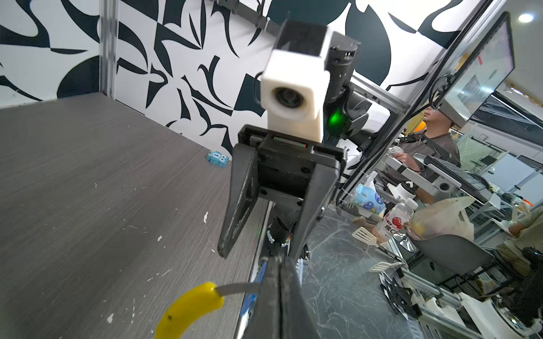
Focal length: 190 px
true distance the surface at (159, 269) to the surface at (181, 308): 33.0 cm.
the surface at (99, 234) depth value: 35.9 cm.
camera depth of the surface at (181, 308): 10.4 cm.
